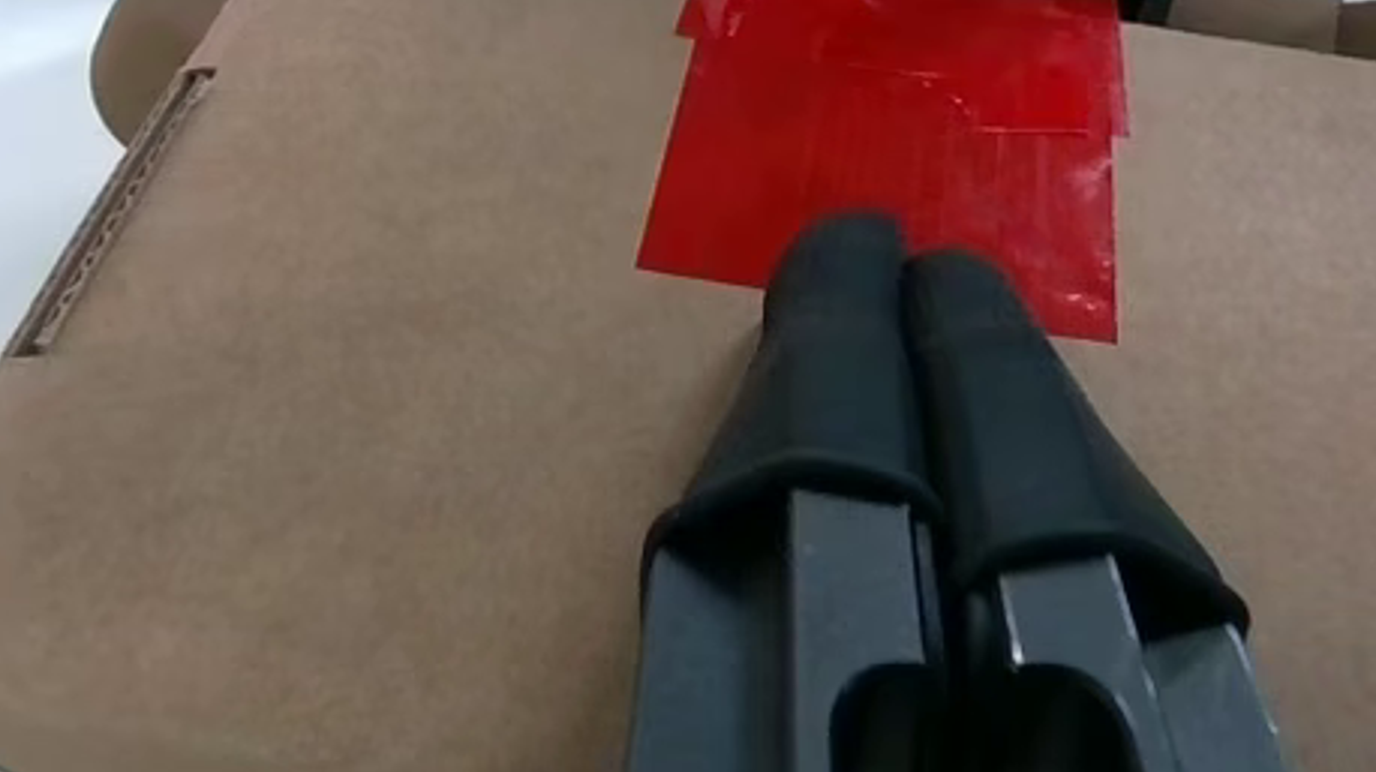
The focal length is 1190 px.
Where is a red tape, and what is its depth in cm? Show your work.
Pixel: (896, 124)
Endpoints: (677, 99), (1113, 168)
Span in the image = sqrt((1113 - 677)^2 + (168 - 99)^2) = 441 px
Actual span: about 4.5 cm
Depth = focal length * actual span / span in the image = 1190 * 4.5 / 441 = 12.1 cm
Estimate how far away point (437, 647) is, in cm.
8.3
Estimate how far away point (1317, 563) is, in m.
0.095
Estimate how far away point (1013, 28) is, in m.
0.131
